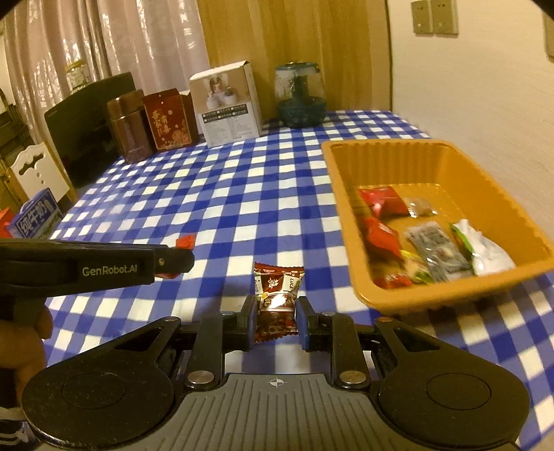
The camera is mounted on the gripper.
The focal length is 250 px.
Checking: how far is the brown wrapped candy at (x=277, y=302) from my camera right now, in mm? A rough figure will do.
142 millimeters
How far off is the tray at (x=440, y=153) from whoever took this picture, in mm? A rough figure will do.
320 millimeters
How much greater is the camera distance to the surface at (x=178, y=37) than to the surface at (x=341, y=350), in mm? A rough figure will do.
1024 millimeters
I'd like the distance from the camera to the surface at (x=307, y=18). Measure in mm. A rough figure will do.
487 millimeters
